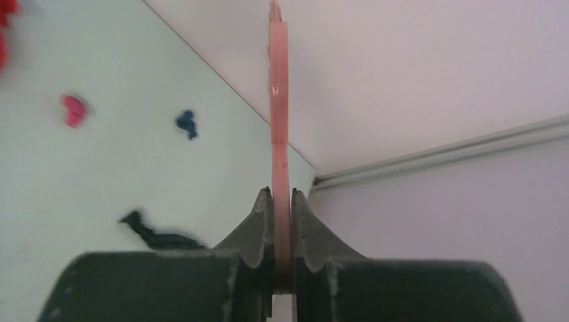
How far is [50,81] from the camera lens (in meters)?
0.38

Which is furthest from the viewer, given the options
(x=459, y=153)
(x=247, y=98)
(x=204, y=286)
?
(x=247, y=98)

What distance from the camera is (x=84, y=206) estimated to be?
37.2 centimetres

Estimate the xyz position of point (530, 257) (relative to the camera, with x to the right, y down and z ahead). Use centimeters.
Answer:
(30.4, 12.0, 35.7)

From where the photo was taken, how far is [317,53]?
47.2 cm

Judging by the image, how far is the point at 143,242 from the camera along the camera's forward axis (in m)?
0.41

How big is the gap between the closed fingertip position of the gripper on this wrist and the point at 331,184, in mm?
564

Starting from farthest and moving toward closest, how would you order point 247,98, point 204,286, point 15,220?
point 247,98, point 15,220, point 204,286

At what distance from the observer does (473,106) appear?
18.16 inches

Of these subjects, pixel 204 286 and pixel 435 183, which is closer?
pixel 204 286

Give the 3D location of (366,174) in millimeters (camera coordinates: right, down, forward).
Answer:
(174, 30, 637)

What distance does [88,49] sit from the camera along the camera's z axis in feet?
1.38

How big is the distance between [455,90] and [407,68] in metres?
0.08

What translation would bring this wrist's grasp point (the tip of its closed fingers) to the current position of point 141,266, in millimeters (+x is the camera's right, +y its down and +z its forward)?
(-15, -5, -116)

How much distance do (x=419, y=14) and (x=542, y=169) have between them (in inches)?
11.06

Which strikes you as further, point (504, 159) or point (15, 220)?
point (504, 159)

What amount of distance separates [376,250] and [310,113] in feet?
0.94

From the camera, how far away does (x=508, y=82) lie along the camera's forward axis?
41.4 cm

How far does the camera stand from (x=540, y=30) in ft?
1.16

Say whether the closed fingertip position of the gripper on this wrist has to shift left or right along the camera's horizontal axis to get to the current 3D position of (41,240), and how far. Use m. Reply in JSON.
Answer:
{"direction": "left", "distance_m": 0.286}

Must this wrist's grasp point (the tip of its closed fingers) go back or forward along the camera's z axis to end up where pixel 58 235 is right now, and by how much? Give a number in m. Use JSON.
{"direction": "forward", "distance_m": 0.197}

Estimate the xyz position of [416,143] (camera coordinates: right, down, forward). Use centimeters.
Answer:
(25.1, -3.4, 55.9)

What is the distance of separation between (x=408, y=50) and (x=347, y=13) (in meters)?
0.11

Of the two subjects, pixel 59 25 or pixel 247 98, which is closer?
pixel 59 25

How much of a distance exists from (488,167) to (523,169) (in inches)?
1.83

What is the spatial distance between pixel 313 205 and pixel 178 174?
1.133 feet

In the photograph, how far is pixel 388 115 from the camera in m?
0.53
